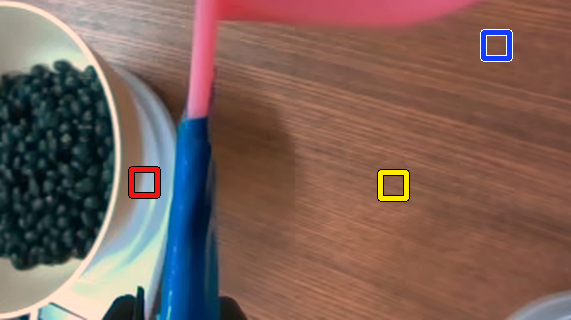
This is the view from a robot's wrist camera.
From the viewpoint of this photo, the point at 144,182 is 31.5 cm away.
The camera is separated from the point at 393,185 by 32.8 cm.
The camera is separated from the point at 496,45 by 31.6 cm.
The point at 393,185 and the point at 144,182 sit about 14.0 cm from each other.
